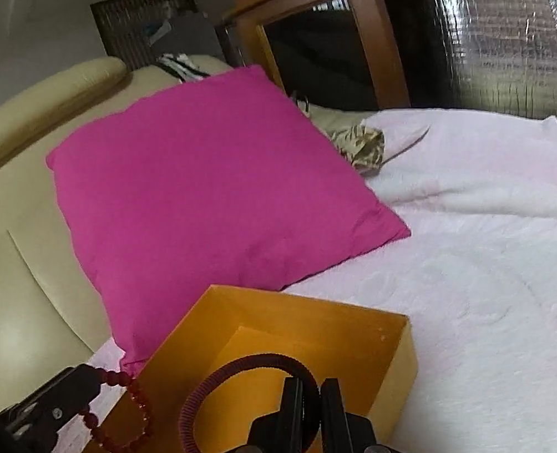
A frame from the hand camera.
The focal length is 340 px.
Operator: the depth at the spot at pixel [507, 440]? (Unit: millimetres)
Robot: 155 mm
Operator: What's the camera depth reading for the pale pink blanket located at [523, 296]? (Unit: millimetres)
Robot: 257 mm
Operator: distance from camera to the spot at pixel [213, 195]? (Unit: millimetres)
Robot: 377 mm
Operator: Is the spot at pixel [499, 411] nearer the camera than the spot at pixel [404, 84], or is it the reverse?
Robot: the spot at pixel [499, 411]
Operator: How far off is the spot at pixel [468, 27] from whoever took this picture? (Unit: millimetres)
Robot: 698 mm
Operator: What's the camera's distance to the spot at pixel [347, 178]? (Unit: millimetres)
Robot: 430 mm
